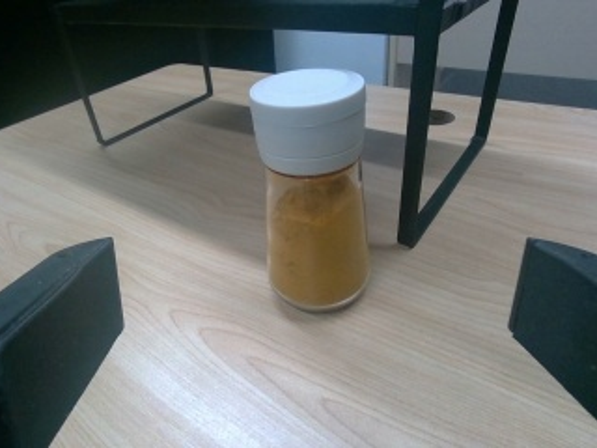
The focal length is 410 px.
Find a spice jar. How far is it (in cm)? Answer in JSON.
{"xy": [305, 101], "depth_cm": 20.1}
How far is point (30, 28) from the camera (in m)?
0.835
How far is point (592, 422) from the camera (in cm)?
20.8
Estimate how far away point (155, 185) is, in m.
0.456
